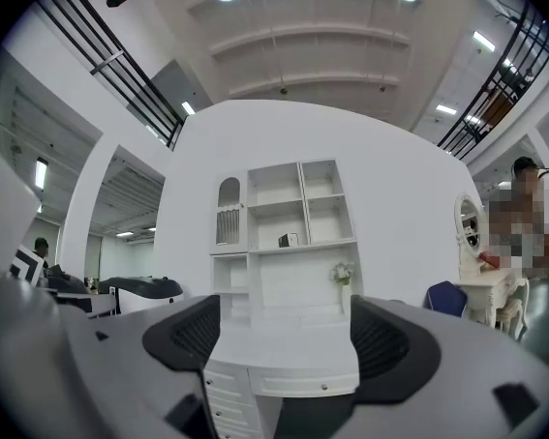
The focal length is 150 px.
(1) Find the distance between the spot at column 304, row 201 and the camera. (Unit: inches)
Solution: Approximately 38.0 in
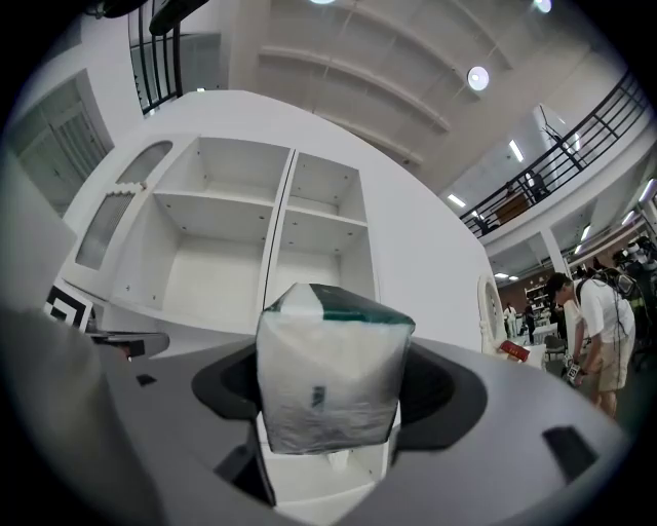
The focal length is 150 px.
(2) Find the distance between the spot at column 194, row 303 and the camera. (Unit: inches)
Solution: Approximately 17.0 in
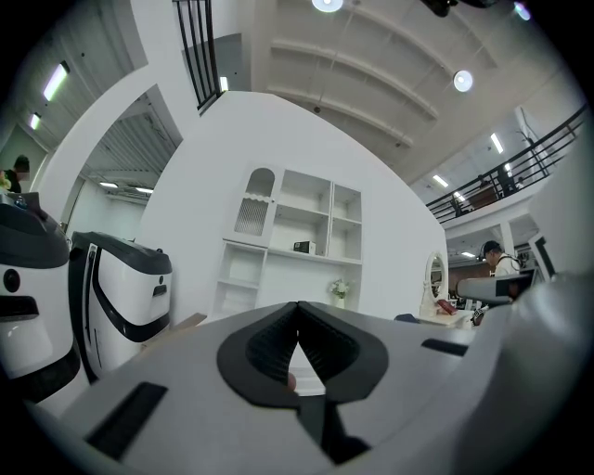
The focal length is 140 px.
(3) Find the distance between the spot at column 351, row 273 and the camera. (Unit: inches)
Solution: Approximately 42.8 in
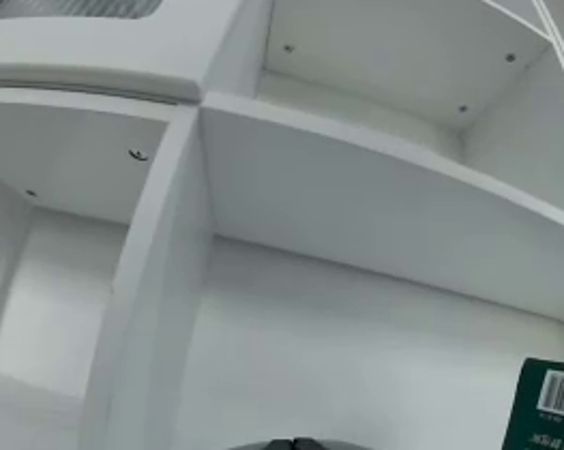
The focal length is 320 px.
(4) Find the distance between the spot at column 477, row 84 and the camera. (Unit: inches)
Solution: Approximately 18.9 in
